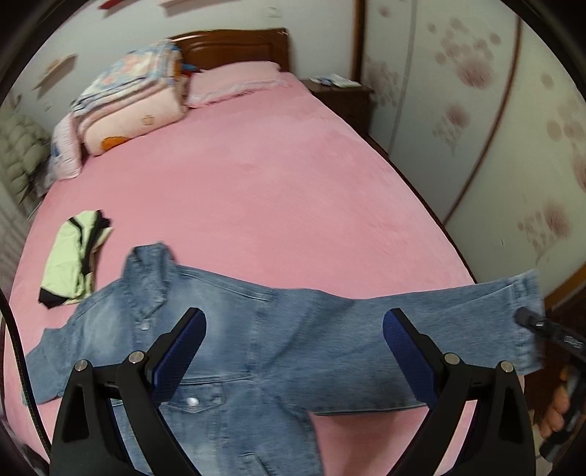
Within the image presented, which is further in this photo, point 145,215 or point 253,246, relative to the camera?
point 145,215

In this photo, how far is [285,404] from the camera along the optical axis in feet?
0.896

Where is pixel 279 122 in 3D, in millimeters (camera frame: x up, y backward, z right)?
(514, -816, -51)

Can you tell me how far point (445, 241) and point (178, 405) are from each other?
653mm

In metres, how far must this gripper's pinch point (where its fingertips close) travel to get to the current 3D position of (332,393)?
0.230

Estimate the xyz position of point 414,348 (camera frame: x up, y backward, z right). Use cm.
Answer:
(-4.2, -7.8, 5.1)

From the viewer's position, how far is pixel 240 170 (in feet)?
2.050

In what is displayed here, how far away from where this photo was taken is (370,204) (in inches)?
20.68

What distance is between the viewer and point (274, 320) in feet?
1.153

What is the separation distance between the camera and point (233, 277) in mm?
423

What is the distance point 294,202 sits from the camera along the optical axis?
21.03 inches

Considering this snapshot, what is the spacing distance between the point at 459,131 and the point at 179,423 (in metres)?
1.471

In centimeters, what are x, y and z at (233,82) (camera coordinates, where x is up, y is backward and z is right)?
(99.6, -104.4, -35.5)

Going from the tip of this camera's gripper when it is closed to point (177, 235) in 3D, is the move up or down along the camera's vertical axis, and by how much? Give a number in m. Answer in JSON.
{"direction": "up", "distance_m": 0.067}

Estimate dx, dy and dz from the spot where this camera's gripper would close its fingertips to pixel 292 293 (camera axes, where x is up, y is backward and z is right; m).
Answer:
(-0.039, -0.234, 0.001)

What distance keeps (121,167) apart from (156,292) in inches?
28.73

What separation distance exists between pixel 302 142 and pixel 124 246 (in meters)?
0.638

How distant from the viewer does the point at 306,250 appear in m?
0.453

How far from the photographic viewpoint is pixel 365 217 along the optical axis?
1.640 feet

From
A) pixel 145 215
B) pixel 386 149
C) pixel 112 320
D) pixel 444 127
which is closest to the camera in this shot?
pixel 112 320

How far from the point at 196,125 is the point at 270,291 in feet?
2.990

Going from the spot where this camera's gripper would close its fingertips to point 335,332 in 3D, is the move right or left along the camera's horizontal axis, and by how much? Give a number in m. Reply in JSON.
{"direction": "right", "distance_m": 0.069}

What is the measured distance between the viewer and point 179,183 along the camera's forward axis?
610 mm

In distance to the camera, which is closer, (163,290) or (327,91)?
(163,290)

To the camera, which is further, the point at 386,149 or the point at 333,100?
the point at 386,149

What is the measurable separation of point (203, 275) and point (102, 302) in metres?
0.284

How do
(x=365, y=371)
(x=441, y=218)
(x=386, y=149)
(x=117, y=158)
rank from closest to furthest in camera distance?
(x=365, y=371) < (x=117, y=158) < (x=441, y=218) < (x=386, y=149)
